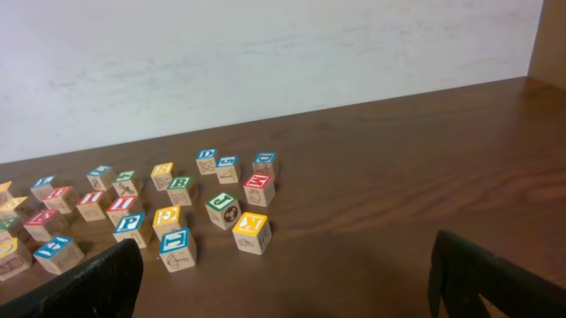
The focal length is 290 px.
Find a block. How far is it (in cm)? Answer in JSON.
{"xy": [252, 230], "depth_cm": 30.0}
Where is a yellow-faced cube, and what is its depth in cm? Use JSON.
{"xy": [162, 173], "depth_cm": 43.0}
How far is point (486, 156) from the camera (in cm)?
39.2
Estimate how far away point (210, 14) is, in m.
0.515
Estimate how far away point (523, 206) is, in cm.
30.7
